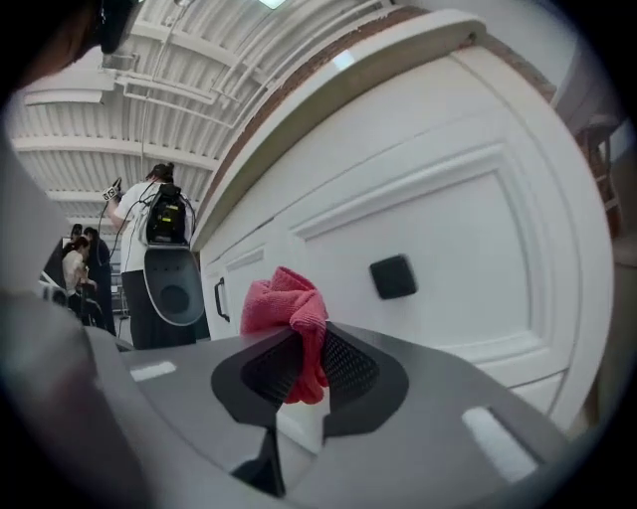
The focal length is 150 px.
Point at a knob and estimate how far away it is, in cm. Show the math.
Location: (394, 277)
Edge pixels: (373, 285), (413, 271)
Size in pixels = sqrt((413 - 373)**2 + (285 - 271)**2) = 42 px
Actual size ~ 3.0 cm
Depth = focal length * actual size / size in pixels = 150 * 3.0 / 42 = 10.7 cm
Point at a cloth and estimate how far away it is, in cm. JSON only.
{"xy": [285, 307], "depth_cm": 9.5}
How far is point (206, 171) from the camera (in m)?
2.18
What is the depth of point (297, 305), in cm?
9.4
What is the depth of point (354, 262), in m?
0.14
